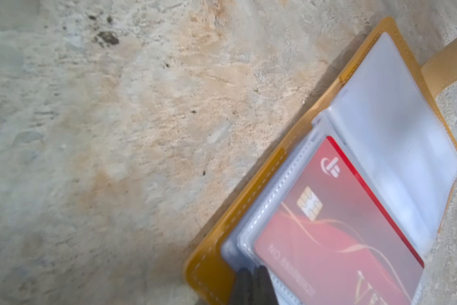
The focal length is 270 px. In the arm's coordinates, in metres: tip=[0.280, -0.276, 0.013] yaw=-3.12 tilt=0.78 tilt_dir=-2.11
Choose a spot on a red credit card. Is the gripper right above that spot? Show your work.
Red credit card: at (333, 246)
Going straight down, the gripper lands at: (237, 276)
Gap right in the picture ≈ 0.036 m
Gap up in the picture ≈ 0.008 m
Picture right, in the arm's axes = (cos(yaw), sin(yaw)) = (cos(-3.12), sin(-3.12)) = (-1.000, -0.022)
Picture up, in the arm's axes = (-sin(yaw), cos(yaw)) = (0.022, -1.000)
Move = gap right · picture right + gap up · picture up = 0.036 · (-1.000, -0.022) + 0.008 · (0.022, -1.000) = (-0.036, -0.009) m
New position = tip + move = (0.280, -0.276) + (-0.036, -0.009) = (0.244, -0.285) m
Length of the move = √((-0.036)² + (-0.009)²) = 0.037 m
Lined up (within 0.02 m)? 0.037 ≥ 0.02, so no
